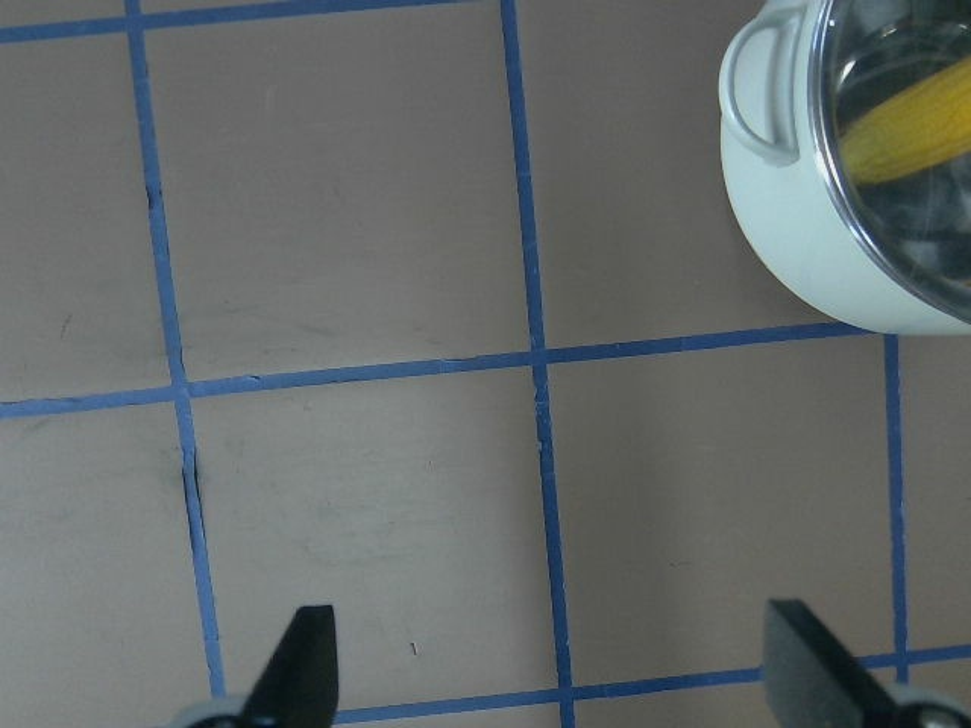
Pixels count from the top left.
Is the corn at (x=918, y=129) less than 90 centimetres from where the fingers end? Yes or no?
yes

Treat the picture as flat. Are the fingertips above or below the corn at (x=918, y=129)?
below

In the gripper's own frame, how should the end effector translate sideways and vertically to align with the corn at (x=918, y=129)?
right: 21.7 centimetres; up: 16.1 centimetres

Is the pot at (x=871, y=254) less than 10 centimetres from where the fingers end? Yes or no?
no

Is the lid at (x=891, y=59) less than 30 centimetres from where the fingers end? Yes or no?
no

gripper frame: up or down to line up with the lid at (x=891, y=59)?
up

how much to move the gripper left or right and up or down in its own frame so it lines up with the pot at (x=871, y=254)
right: 17.1 centimetres; up: 9.2 centimetres

